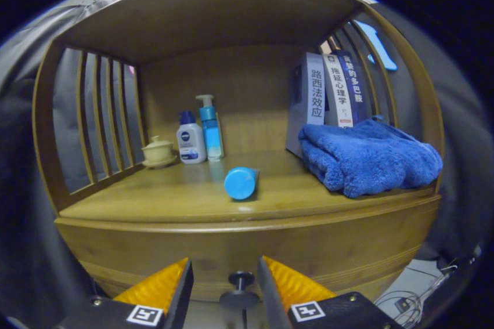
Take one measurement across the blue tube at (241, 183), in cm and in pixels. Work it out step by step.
Real size ≈ 3.3 cm
Edge pixels: (223, 183), (256, 183)
Size in the image = 256 - 223 = 33 px
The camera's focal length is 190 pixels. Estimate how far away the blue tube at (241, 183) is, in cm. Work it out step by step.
Depth = focal length × real size / size in the image = 190 × 3.3 / 33 = 19.0 cm
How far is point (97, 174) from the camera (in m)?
0.332
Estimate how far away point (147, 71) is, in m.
0.427
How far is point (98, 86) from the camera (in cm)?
28.1
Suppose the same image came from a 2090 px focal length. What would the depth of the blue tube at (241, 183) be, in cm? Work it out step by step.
Depth = focal length × real size / size in the image = 2090 × 3.3 / 33 = 209.0 cm
